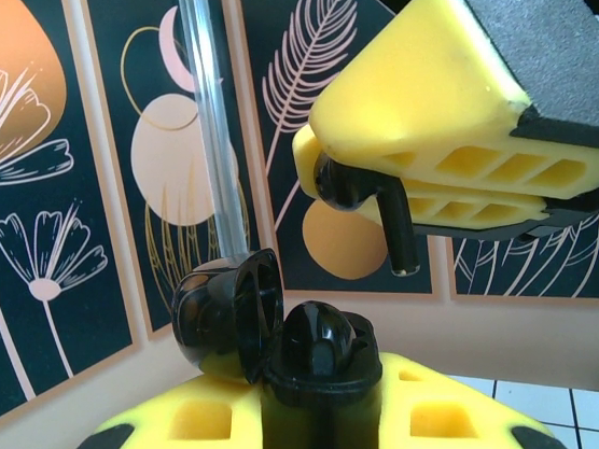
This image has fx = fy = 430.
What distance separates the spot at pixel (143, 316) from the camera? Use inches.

28.8 inches.

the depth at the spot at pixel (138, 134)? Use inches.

29.2 inches.

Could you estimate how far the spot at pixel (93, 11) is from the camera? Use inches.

26.6 inches.

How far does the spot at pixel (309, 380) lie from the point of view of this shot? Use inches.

2.8 inches.

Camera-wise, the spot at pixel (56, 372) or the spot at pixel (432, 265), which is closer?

The spot at pixel (56, 372).

